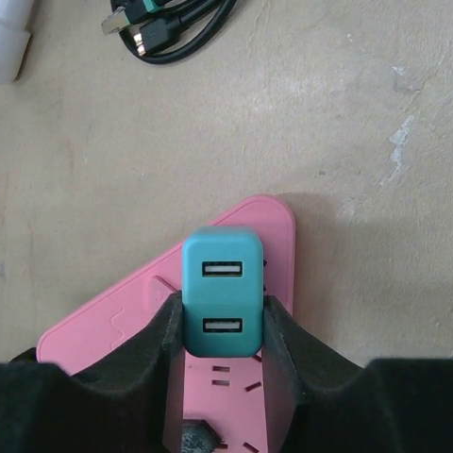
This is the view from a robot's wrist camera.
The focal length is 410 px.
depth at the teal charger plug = 12.7 cm
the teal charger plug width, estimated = 2.5 cm
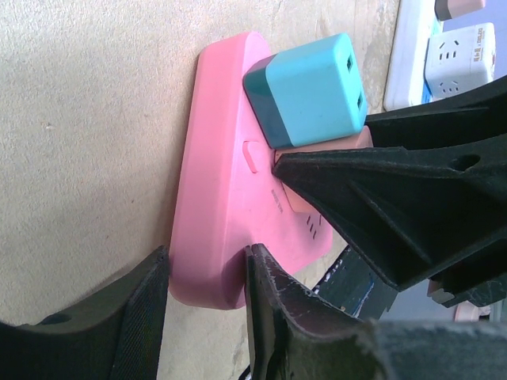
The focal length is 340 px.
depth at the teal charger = 14.2 cm
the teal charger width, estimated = 4.8 cm
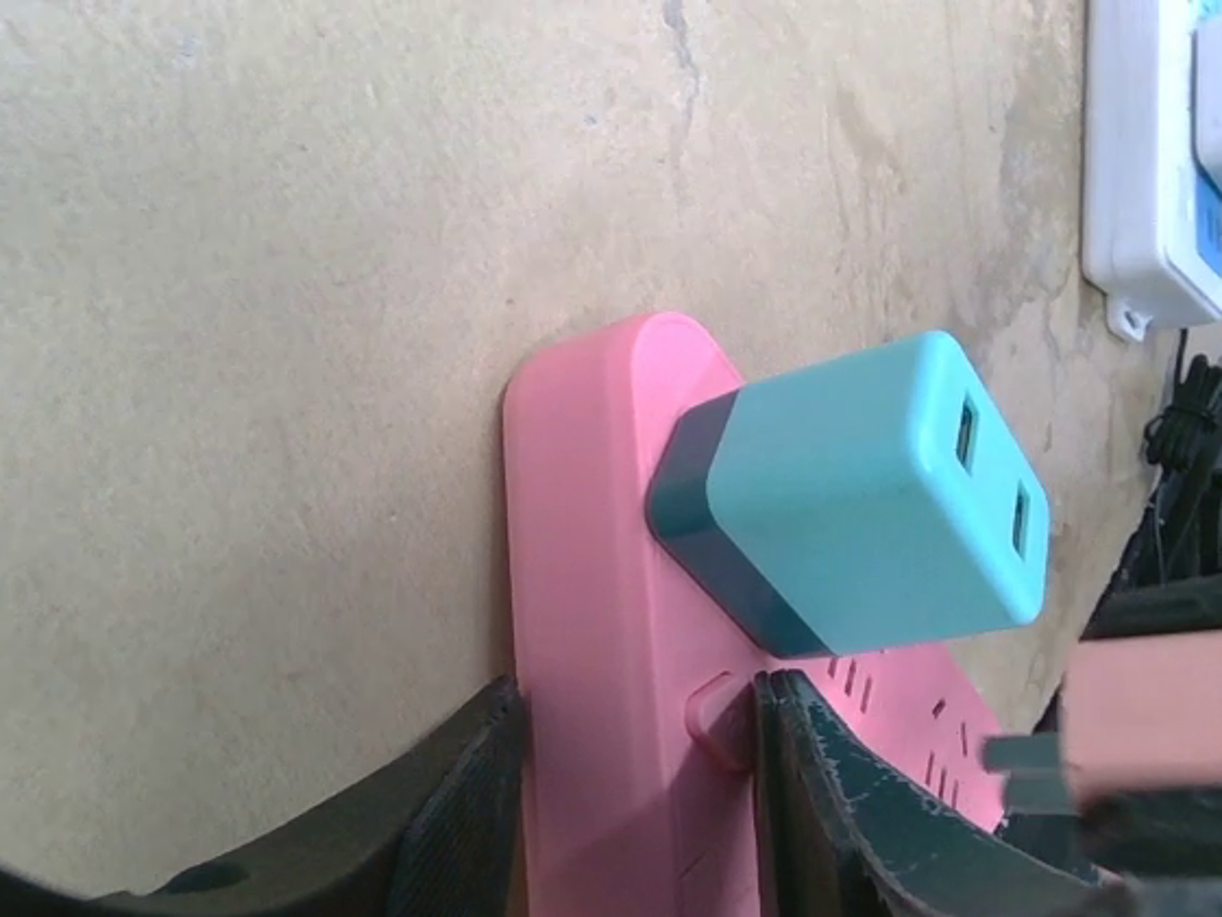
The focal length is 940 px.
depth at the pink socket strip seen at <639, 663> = 13.5 cm
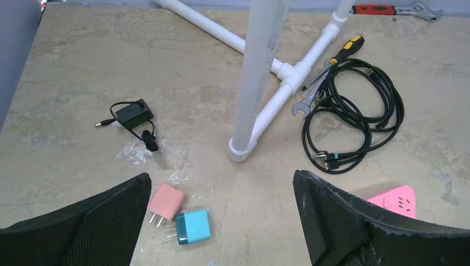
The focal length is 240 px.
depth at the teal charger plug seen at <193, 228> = 32.6 cm
